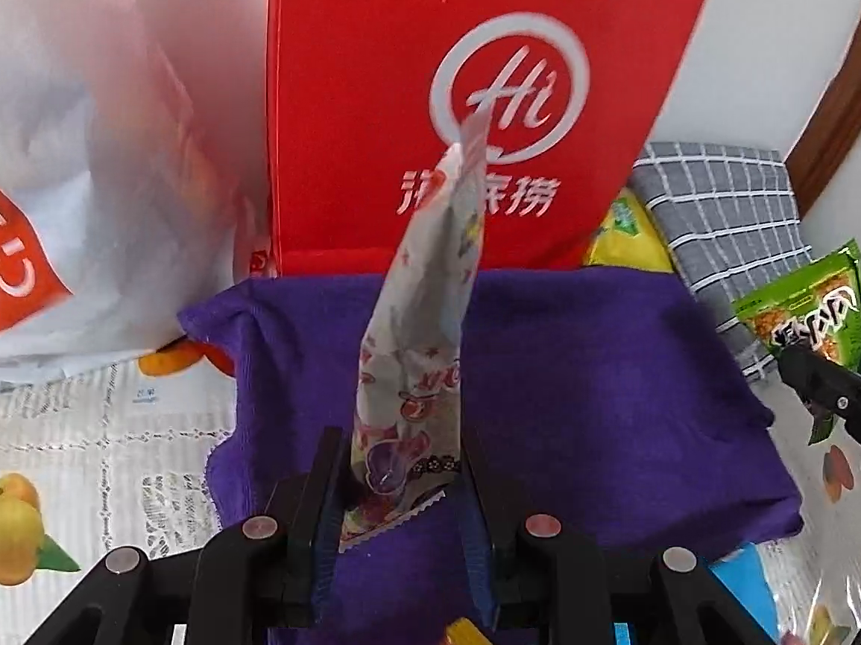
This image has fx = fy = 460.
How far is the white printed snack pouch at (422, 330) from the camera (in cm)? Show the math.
Actual size ≈ 1.7 cm
Opposite edges: (367, 325), (461, 335)
Size in pixels = √((461 - 367)² + (335 - 325)²) = 95 px
Depth = focal length × actual size / size in pixels = 460 × 1.7 / 95 = 8.2 cm
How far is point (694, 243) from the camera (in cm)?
31.7
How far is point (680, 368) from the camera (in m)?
0.291
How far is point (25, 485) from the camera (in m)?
0.178
